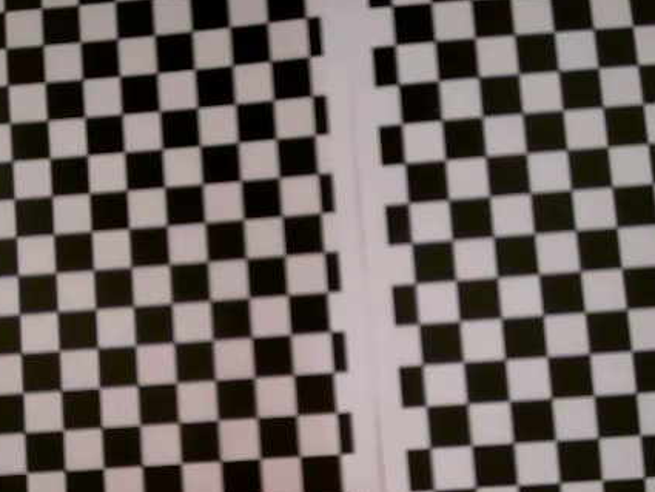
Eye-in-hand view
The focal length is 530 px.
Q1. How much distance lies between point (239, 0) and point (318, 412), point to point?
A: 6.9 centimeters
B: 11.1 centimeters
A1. A

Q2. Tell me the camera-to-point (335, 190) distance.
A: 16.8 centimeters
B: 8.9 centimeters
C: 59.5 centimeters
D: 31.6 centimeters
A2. B

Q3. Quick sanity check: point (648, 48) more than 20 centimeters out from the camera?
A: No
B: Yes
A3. A

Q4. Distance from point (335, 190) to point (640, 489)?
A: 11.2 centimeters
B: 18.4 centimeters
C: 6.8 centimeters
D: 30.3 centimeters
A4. C

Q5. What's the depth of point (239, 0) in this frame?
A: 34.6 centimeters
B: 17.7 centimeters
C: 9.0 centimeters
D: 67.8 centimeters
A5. C

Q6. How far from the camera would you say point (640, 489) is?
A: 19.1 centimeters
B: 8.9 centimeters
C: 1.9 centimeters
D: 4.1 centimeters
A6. B

